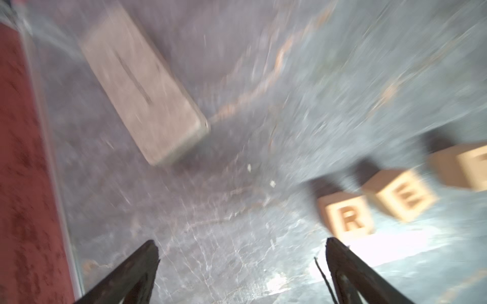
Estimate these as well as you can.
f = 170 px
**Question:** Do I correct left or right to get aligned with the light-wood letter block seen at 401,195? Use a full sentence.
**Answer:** The side of the gripper that the light-wood letter block seen at 401,195 is on is the right.

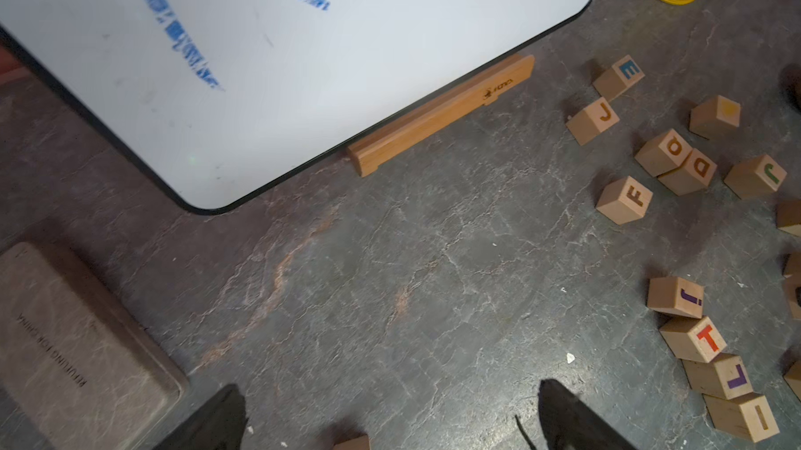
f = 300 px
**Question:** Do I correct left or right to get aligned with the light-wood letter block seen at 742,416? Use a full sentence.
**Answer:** The side of the gripper that the light-wood letter block seen at 742,416 is on is the right.

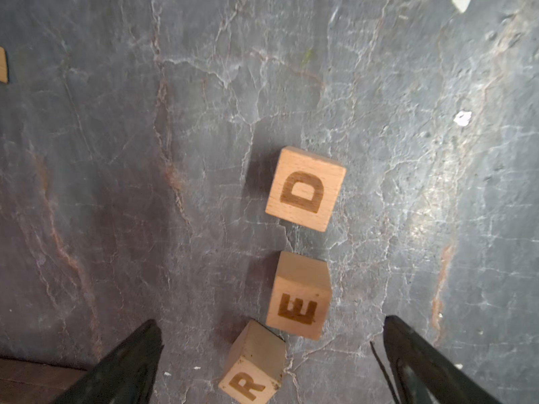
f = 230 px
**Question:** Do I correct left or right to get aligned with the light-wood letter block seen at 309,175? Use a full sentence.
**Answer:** The side of the gripper that the light-wood letter block seen at 309,175 is on is the right.

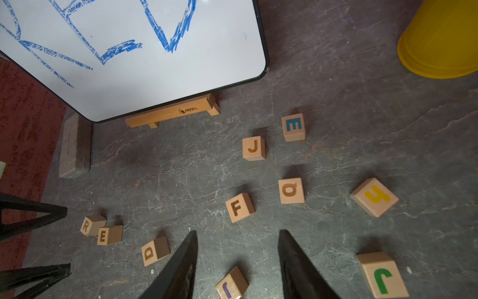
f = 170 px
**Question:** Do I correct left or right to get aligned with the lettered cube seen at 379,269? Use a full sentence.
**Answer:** The side of the gripper that the lettered cube seen at 379,269 is on is the right.

